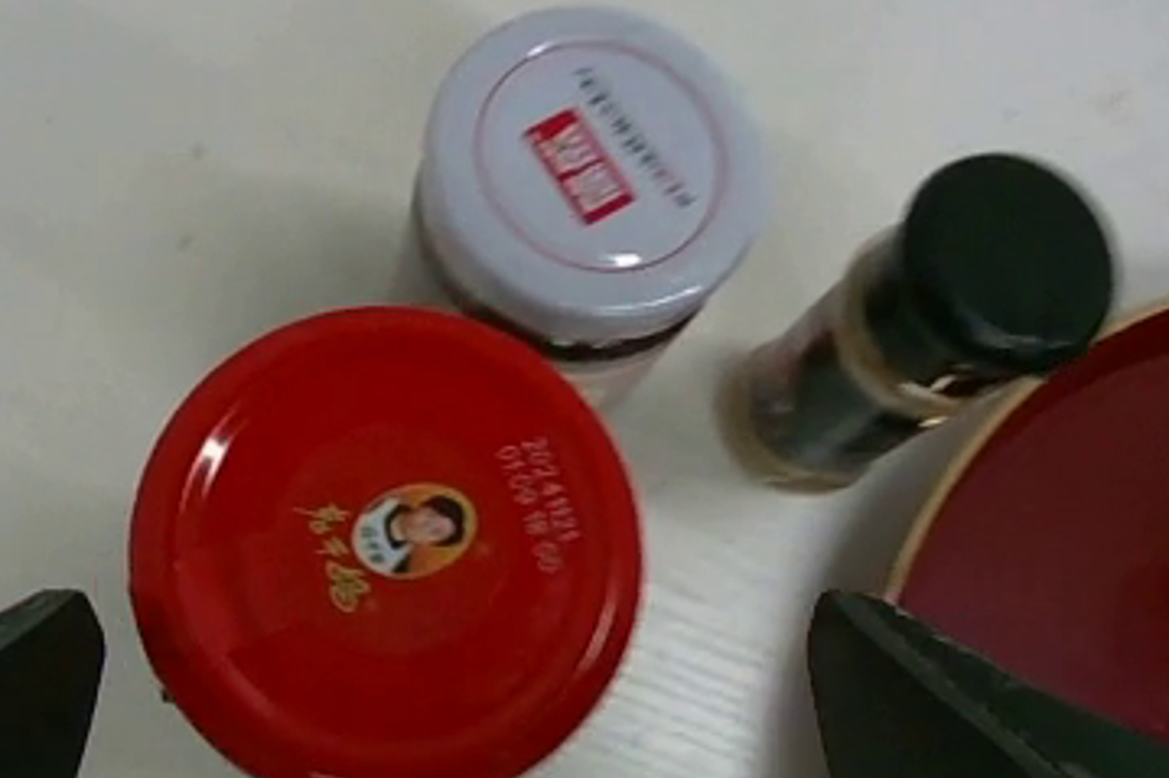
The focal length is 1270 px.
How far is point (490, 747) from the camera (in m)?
0.16
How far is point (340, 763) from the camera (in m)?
0.15
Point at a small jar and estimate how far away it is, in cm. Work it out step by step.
Position in the image: (591, 193)
Edges: (435, 109), (729, 270)
Apparent size = sqrt((729 - 435)**2 + (270 - 109)**2) = 335 px
True size ~ 5.9 cm
Distance = focal length * true size / apparent size = 1270 * 5.9 / 335 = 22.4 cm
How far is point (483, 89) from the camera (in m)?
0.22
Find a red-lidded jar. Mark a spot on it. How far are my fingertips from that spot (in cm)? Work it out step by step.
Where the fingertips would meet: pixel (450, 622), depth ~ 14.9 cm
Red-lidded jar: pixel (389, 561), depth ~ 16.1 cm
Forward = object depth - fingertip depth = 16.1 - 14.9 = 1.2 cm
Right of the fingertips ~ -0.8 cm
Down from the fingertips ~ -0.6 cm
Total distance = sqrt(forward**2 + right**2 + down**2) = sqrt(1.2**2 + (-0.8)**2 + (-0.6)**2) = 1.6 cm
